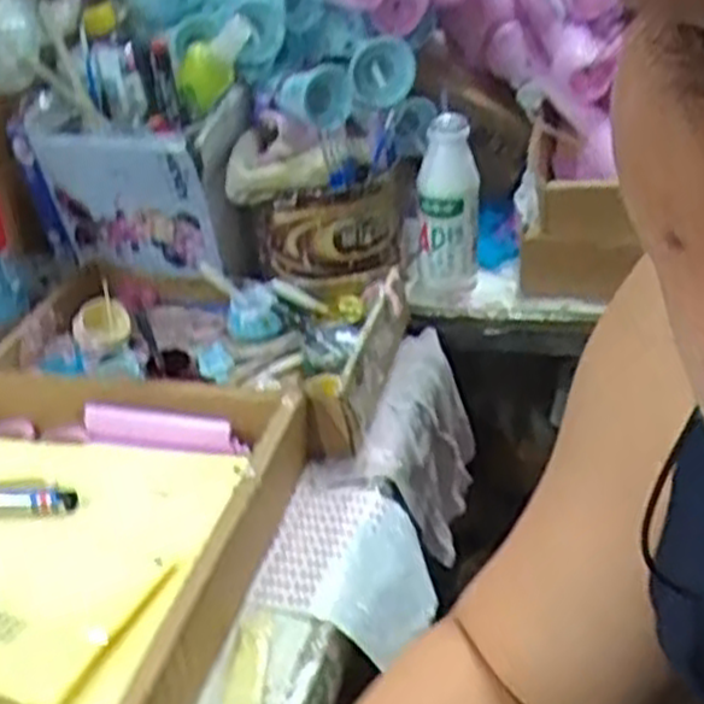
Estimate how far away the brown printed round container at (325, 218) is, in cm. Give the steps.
Edge pixels: (259, 251), (408, 207)
Actual size: about 13.4 cm
Size in the image = sqrt((408 - 259)^2 + (251 - 207)^2) = 155 px
Focal length: about 940 px
Distance from the camera = focal length * actual size / size in the image = 940 * 13.4 / 155 = 81.3 cm
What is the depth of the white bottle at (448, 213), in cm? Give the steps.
Edge pixels: (448, 112), (448, 291)
Actual size: about 15.1 cm
Size in the image = 291 - 112 = 179 px
Distance from the camera = focal length * actual size / size in the image = 940 * 15.1 / 179 = 79.3 cm
